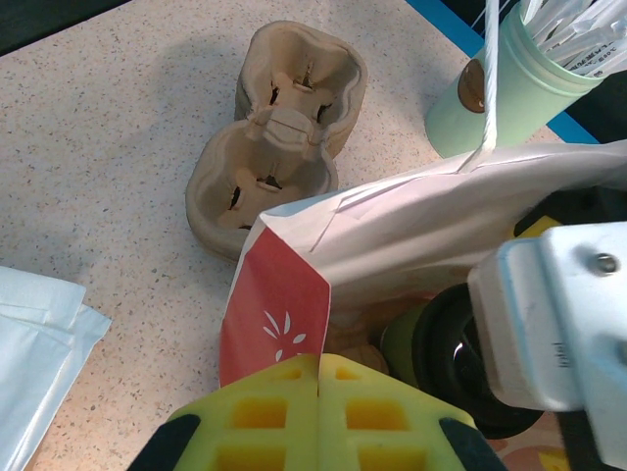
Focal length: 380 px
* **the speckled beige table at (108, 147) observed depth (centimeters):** 35.2
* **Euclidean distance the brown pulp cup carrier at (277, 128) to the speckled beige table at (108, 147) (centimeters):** 17.3
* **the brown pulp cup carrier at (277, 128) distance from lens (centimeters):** 29.5
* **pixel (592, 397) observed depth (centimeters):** 8.2
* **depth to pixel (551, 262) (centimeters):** 9.2
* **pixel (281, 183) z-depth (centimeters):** 32.2
